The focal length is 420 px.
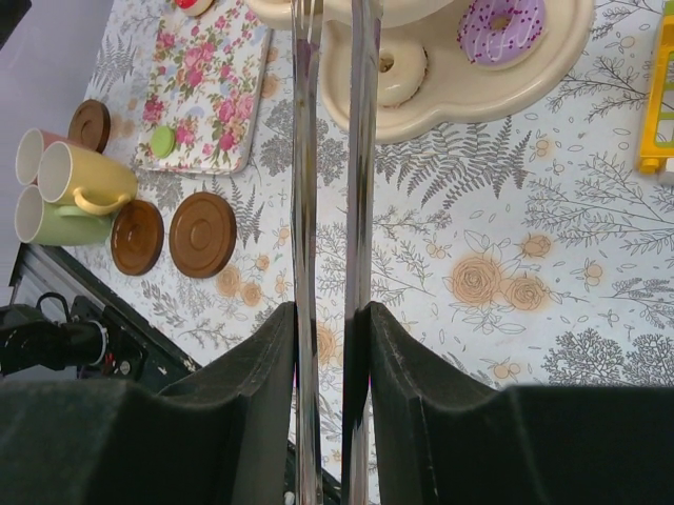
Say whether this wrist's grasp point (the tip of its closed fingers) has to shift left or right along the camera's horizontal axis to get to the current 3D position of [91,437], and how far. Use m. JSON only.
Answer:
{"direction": "left", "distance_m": 0.018}

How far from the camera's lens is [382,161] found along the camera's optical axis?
0.410 meters

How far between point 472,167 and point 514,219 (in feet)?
0.194

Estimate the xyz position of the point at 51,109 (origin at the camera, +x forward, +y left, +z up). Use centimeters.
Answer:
(72.9, 51.0, 26.3)

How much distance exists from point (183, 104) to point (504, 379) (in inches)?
20.54

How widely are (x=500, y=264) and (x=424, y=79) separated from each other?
185 mm

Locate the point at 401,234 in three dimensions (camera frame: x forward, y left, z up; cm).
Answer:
(39.4, -6.1, 2.2)

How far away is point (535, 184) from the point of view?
0.338 meters

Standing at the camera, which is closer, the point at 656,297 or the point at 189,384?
the point at 189,384

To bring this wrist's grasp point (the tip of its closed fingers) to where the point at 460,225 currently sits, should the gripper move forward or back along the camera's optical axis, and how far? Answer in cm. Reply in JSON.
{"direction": "forward", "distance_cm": 21.7}

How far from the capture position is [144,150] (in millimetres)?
597

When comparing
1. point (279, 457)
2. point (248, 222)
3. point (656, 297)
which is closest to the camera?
point (279, 457)

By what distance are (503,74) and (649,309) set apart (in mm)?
218

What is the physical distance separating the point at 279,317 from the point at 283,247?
1.127ft

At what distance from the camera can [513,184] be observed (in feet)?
1.137

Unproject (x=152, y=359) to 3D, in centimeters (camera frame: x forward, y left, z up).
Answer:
(56.7, 25.5, -14.1)

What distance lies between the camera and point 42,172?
1.803ft

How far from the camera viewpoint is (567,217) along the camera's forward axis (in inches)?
12.76

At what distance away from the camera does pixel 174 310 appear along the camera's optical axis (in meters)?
0.547

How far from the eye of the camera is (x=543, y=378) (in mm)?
323

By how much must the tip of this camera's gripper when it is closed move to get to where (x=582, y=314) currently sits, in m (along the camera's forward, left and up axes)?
(0.164, -0.189, -0.024)

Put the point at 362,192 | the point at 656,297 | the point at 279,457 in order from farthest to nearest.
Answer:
the point at 656,297 → the point at 362,192 → the point at 279,457

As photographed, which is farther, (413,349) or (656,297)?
(656,297)

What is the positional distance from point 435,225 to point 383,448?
30.5 cm

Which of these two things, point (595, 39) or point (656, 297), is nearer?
point (656, 297)

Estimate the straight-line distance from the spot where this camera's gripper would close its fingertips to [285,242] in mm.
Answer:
321

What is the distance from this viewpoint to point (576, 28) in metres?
0.321
